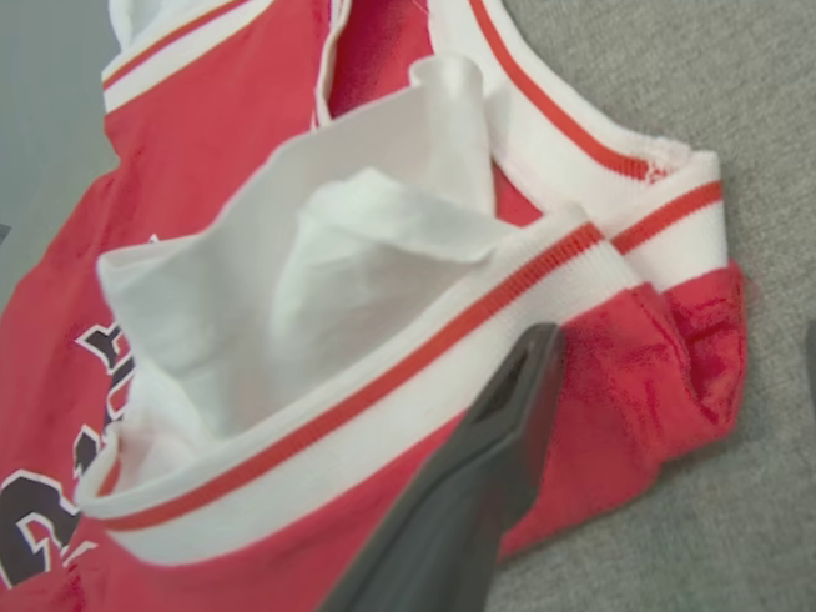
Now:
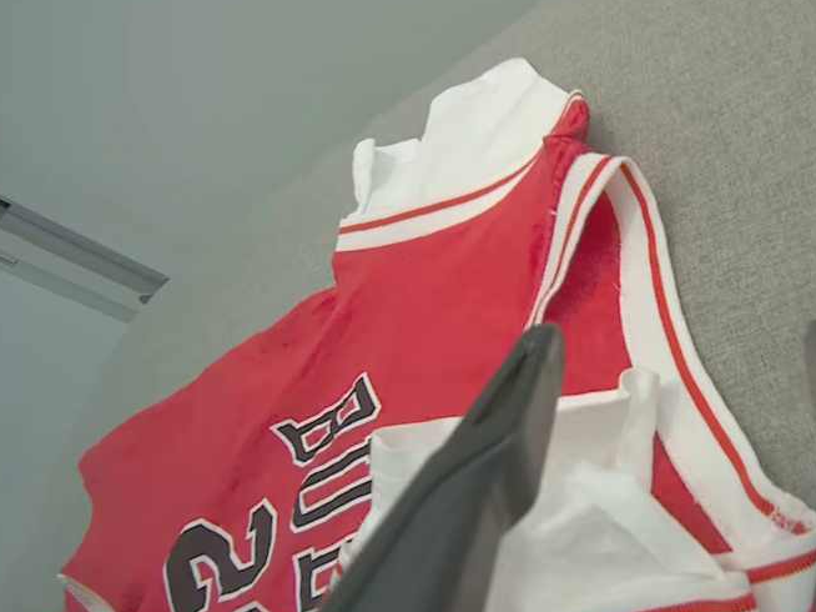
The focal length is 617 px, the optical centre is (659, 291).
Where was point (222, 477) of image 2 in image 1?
[32, 415]
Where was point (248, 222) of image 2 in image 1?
[58, 107]
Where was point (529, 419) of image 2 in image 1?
on the gripper
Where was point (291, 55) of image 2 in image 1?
out of view
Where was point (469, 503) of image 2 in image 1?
on the gripper
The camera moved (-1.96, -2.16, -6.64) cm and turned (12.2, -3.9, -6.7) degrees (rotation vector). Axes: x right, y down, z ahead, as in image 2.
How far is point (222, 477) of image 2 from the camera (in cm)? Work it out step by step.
Match in image 1: (32, 415)
Lens distortion: too large to triangulate
Depth ~ 30.0 cm
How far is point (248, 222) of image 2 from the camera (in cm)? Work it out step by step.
Match in image 1: (58, 107)
Lens distortion: too large to triangulate
Depth ~ 51.2 cm
